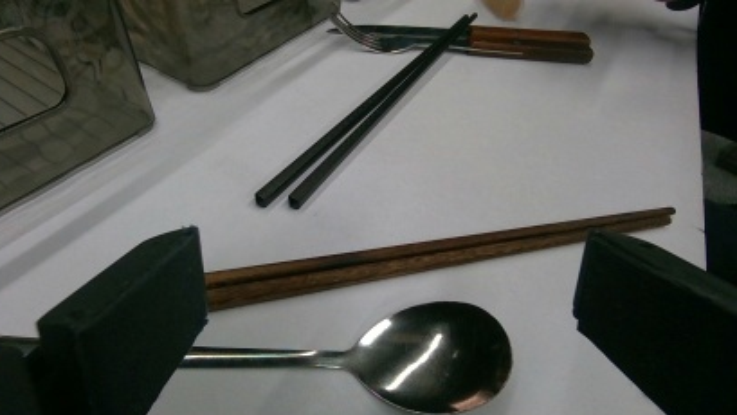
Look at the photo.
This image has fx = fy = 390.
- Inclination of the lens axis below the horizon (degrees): 48
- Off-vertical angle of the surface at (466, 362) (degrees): 85
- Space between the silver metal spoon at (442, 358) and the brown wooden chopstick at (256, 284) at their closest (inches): 0.6
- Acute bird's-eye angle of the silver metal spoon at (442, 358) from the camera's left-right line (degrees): 2
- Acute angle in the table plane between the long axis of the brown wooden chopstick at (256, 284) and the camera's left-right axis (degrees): 16
